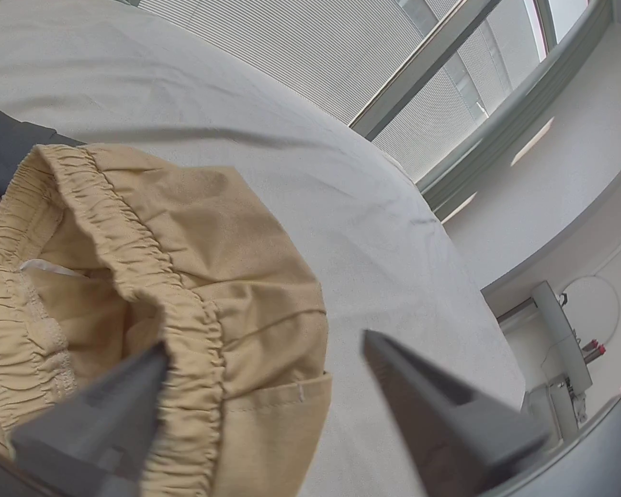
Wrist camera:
Q: Depth estimate for the point at (261, 145), please. (Unit: centimeters)
A: That's 43.2 cm.
Q: In the actual world, the point at (272, 58) is how far from the point at (340, 3)? (Unit: centimeters)
A: Just about 41.0 cm.
Q: distance from camera to the point at (351, 14)? (Unit: centimeters)
A: I'd estimate 83.6 cm.
Q: Range to the point at (466, 168)? (Unit: centimeters)
A: Around 170.4 cm.
Q: Check which of the point at (417, 286) and the point at (462, 288) is farther from the camera.
A: Probably the point at (462, 288).
Q: what's the real distance the point at (261, 145) to the point at (462, 288)
(Unit: centimeters)
A: About 84.2 cm apart.
Q: Depth reading at the point at (340, 3)? (Unit: centimeters)
A: Close to 77.6 cm.
